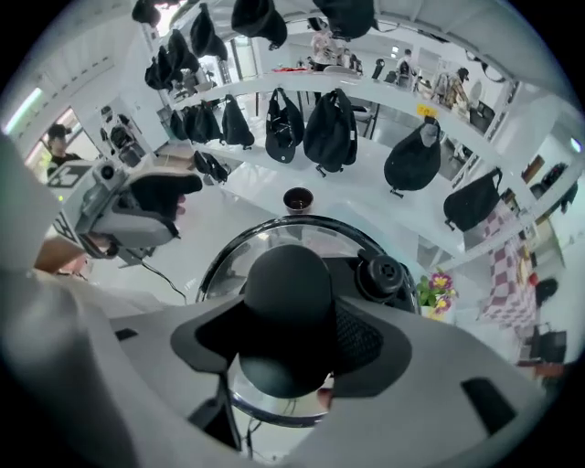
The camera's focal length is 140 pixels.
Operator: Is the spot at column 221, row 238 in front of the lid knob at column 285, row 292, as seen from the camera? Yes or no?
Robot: No
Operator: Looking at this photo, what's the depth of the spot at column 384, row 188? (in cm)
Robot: Roughly 55.5 cm.
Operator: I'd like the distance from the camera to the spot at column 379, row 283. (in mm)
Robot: 104 mm.
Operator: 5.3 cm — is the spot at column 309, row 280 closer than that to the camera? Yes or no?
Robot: No
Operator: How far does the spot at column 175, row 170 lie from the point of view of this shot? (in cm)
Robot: It's about 14.1 cm away.
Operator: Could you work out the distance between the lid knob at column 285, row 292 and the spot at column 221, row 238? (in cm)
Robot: That's roughly 128.7 cm.
